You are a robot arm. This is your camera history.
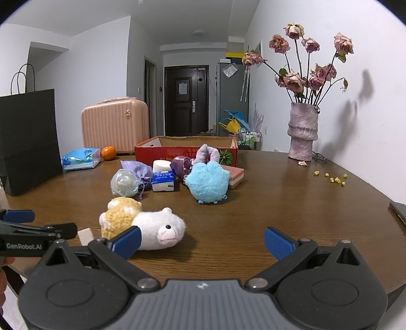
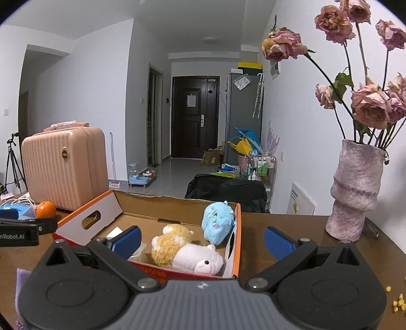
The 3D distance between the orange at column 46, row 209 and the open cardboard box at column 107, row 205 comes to one hundred ninety-one millimetres.
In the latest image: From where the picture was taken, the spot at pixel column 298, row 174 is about one thousand two hundred thirty-five millimetres away.
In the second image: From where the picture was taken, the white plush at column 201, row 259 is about two hundred sixty-nine millimetres away.
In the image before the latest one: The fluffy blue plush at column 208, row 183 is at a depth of three hundred seventy millimetres.
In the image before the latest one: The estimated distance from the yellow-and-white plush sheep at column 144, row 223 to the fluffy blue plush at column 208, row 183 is one hundred seventy millimetres.
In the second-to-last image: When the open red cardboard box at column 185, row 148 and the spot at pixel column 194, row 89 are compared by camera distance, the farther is the spot at pixel column 194, row 89.
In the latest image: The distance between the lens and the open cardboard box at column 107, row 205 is four hundred twenty-four millimetres.
